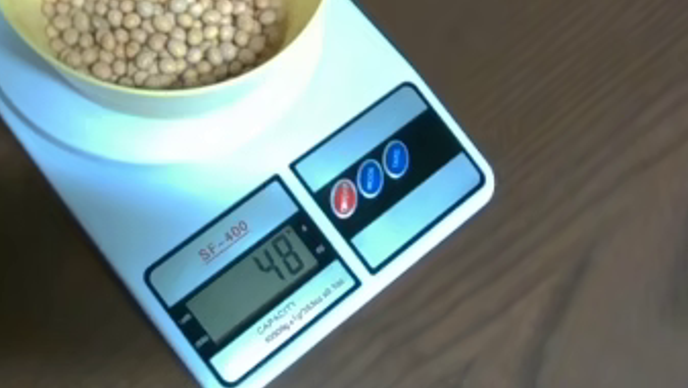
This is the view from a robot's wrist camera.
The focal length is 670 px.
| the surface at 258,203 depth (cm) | 26 |
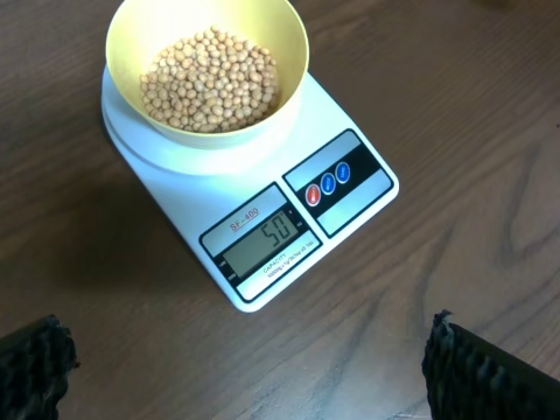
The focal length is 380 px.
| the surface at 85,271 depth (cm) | 25 |
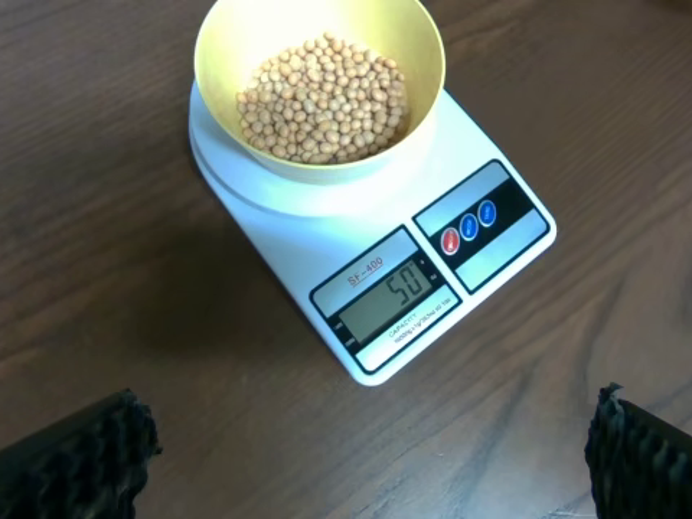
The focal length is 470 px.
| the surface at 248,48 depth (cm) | 25 |
